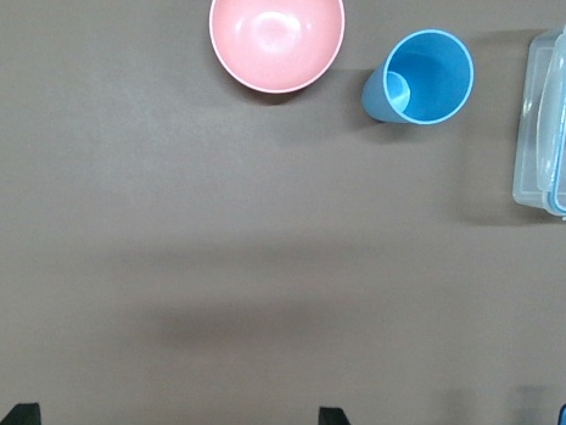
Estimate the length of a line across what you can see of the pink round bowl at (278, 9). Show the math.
True size ≈ 13.4 cm
Edge pixels: (209, 22), (343, 22)
Size in pixels = 343 - 209 = 134 px
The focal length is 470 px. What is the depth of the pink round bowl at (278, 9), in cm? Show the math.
Distance = focal length * true size / size in pixels = 470 * 13.4 / 134 = 47.0 cm
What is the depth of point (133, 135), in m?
0.533
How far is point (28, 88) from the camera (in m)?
0.524
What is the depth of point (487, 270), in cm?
56.2
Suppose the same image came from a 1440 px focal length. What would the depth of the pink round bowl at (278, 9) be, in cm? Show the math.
Distance = focal length * true size / size in pixels = 1440 * 13.4 / 134 = 144.0 cm
